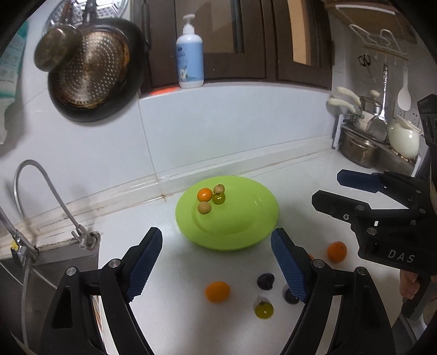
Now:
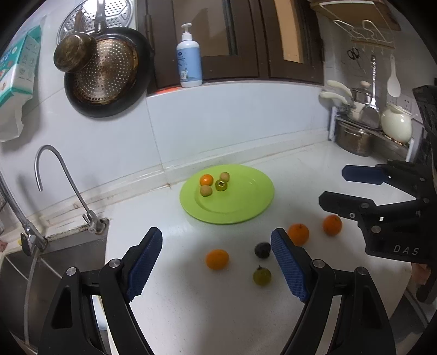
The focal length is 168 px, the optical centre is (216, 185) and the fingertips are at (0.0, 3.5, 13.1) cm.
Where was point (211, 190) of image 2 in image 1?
[209, 205]
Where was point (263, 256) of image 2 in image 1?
[266, 288]
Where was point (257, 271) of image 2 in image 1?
[259, 305]
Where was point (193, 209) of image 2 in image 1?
[189, 227]
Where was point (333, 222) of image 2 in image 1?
[338, 250]
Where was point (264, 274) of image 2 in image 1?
[266, 309]
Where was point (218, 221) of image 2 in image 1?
[218, 245]
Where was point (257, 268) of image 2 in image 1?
[259, 302]
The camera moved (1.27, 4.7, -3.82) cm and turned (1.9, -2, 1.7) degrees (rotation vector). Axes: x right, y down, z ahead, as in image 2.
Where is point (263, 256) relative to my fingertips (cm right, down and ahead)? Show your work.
Match in image 1: (266, 288)
Lens distortion: too large to triangulate
Depth by eye ≈ 24.2 cm
Right of the camera ≈ 7.5 cm
Down from the camera ≈ 11.2 cm
Offset = (right, down, depth) - fingertips = (7.5, 11.2, 24.2) - (0.0, 3.5, 13.1) = (7.5, 7.7, 11.1) cm
Between the fingers? no
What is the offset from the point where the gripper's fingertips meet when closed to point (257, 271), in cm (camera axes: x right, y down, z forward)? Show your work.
Match in image 1: (259, 305)
Lens distortion: too large to triangulate
Depth by eye ≈ 21.3 cm
Right of the camera ≈ 5.9 cm
Down from the camera ≈ 12.2 cm
Offset = (right, down, depth) - fingertips = (5.9, 12.2, 21.3) - (0.0, 3.5, 13.1) = (5.9, 8.7, 8.2) cm
Between the fingers? no
